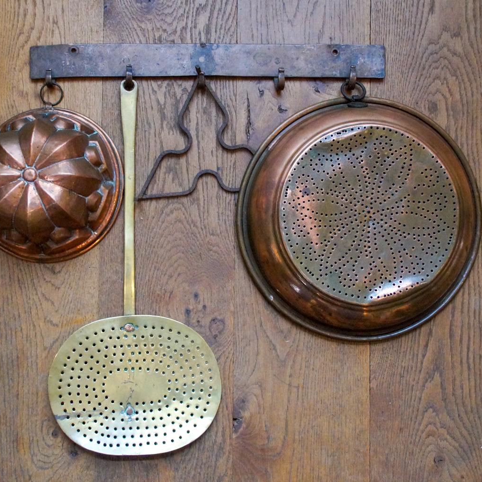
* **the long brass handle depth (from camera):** 4 feet
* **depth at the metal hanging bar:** 4 feet
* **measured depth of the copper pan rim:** 4 feet
